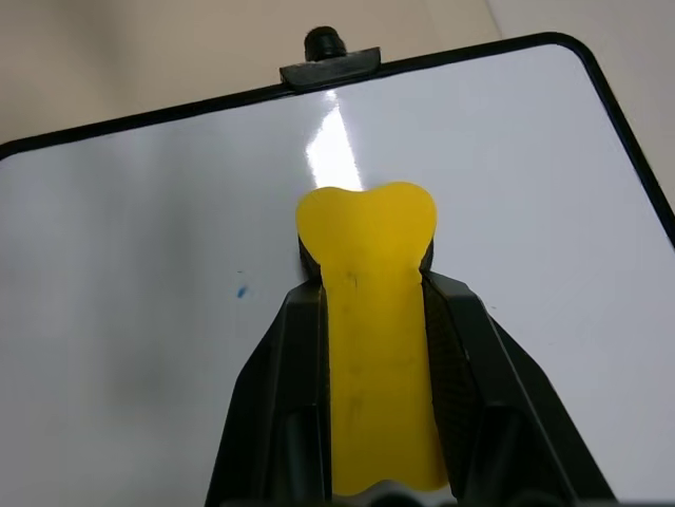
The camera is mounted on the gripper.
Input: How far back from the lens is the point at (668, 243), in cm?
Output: 11.7
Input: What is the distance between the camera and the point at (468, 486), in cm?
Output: 6.9
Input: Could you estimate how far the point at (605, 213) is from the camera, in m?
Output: 0.119
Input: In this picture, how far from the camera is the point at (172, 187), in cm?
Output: 12.0
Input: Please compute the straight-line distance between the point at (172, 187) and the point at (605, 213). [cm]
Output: 12.5
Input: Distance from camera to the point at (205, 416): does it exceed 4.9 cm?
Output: yes
